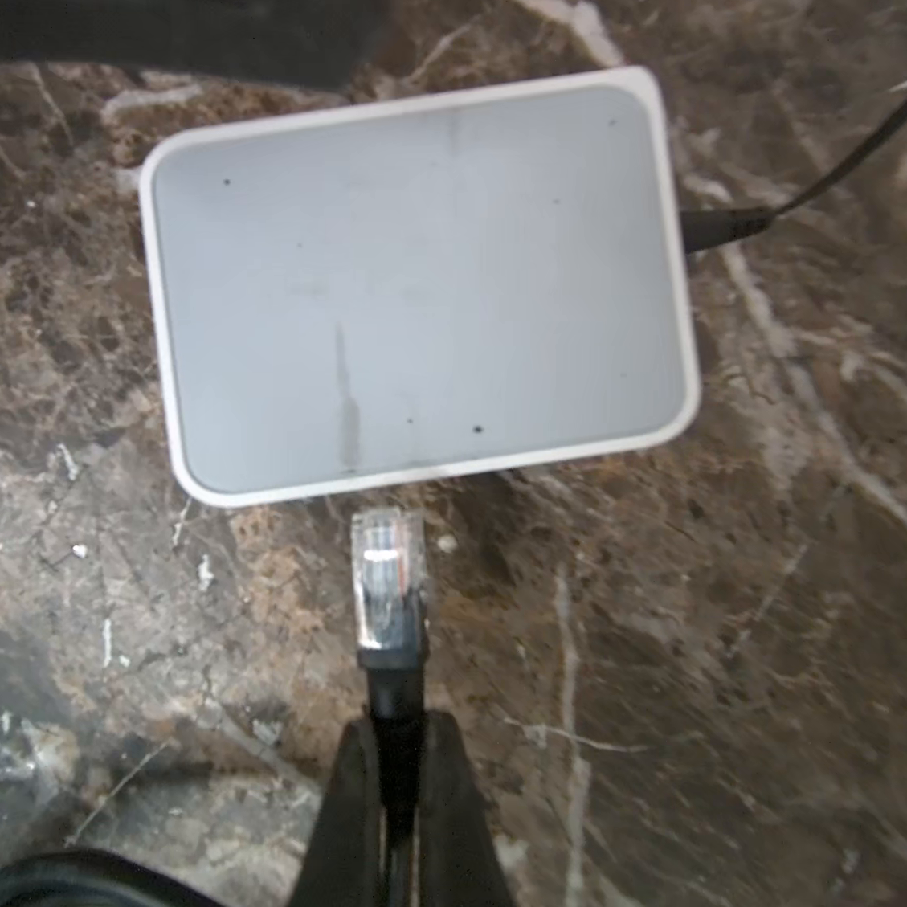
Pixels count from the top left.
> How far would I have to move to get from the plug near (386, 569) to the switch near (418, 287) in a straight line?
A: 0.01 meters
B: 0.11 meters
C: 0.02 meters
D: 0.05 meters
D
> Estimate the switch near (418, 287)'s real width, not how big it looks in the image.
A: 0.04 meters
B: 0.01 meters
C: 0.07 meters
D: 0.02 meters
C
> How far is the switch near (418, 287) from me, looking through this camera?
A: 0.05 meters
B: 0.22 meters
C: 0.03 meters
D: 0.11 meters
D
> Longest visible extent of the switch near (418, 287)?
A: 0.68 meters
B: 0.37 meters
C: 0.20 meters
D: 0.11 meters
D
